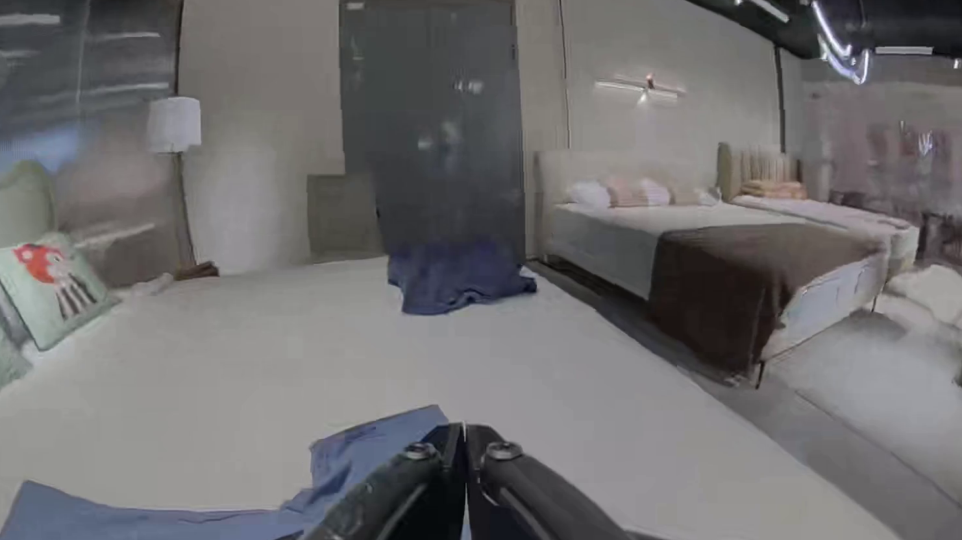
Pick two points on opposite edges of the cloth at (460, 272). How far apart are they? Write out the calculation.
True span ≈ 32.2 cm
Opposite edges: (398, 287), (516, 259)
Span in pixels = √((516 - 398)² + (287 - 259)²) = 121 px
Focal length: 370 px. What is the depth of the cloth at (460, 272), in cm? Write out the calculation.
Depth = focal length · true span / span in pixels = 370 · 32.2 / 121 = 98.5 cm
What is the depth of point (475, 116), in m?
2.810
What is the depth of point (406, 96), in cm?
264.2
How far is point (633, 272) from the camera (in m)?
1.896
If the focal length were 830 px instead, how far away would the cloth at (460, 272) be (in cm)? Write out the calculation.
Depth = focal length · true span / span in pixels = 830 · 32.2 / 121 = 220.9 cm
